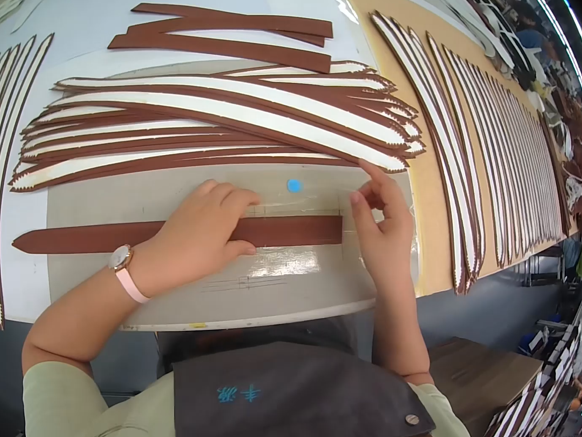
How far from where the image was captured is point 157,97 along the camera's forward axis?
0.256 meters

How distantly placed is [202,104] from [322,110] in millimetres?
148

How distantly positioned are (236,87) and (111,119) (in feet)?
0.515

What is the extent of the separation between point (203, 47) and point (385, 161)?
0.321 metres

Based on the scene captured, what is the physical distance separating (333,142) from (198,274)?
230mm

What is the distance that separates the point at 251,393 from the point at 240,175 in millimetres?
247

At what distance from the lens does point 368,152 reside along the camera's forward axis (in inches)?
13.72

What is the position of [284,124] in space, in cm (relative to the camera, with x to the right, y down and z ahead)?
(-0.5, -11.4, 30.3)

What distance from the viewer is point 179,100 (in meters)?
0.263

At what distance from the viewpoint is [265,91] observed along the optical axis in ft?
0.959

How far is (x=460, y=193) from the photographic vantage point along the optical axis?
1.355 ft

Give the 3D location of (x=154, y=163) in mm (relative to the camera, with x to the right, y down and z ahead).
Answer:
(-161, -69, 279)

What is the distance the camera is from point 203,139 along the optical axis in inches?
11.36

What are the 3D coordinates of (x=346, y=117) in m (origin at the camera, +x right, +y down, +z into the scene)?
(0.077, -0.131, 0.321)

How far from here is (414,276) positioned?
376mm

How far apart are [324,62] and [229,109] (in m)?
0.193

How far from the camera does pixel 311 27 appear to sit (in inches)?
14.65

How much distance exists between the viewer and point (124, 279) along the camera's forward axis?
197 mm
